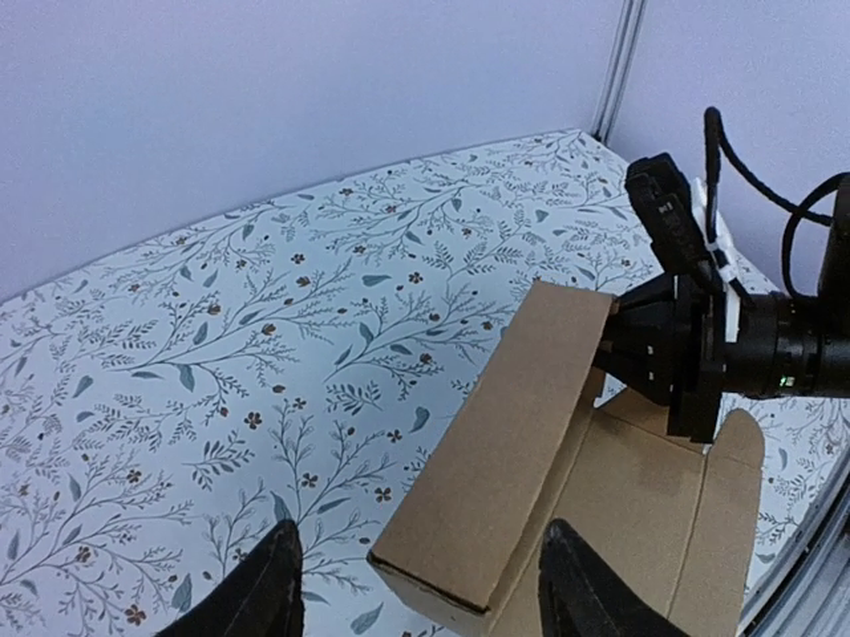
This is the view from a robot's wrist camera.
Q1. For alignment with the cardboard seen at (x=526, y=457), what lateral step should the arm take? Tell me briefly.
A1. That's 4.2 centimetres right.

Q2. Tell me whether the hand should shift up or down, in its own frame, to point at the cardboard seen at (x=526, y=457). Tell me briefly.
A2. The gripper should go down.

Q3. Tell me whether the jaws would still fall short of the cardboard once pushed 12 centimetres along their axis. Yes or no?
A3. No

